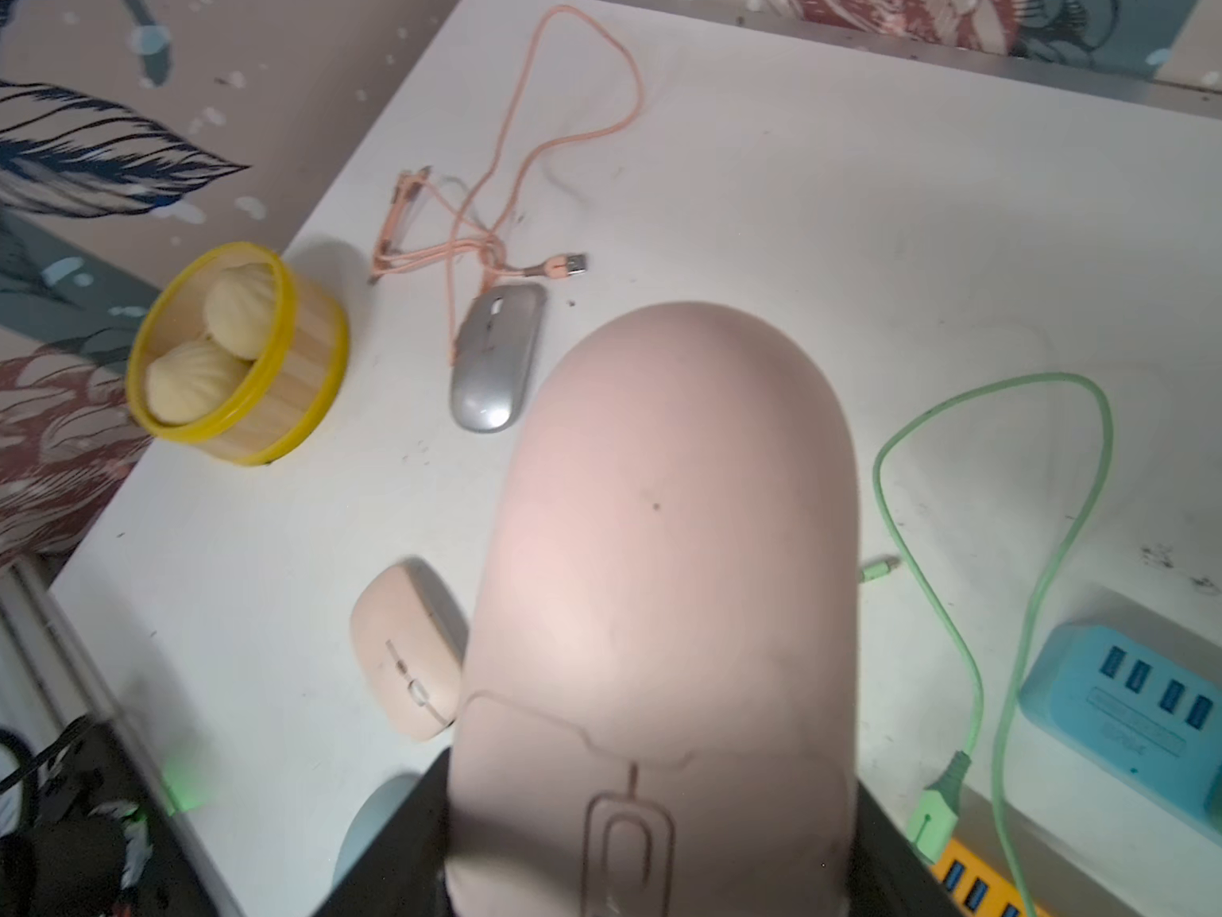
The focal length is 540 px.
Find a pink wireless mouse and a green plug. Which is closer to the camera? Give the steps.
Pink wireless mouse: at (652, 764), depth ≈ 6.4 cm
Green plug: at (933, 823), depth ≈ 22.9 cm
Compare the depths: 6.4 < 22.9
Closer: pink wireless mouse
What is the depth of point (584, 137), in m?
0.452
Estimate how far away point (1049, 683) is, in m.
0.241
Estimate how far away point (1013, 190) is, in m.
0.332
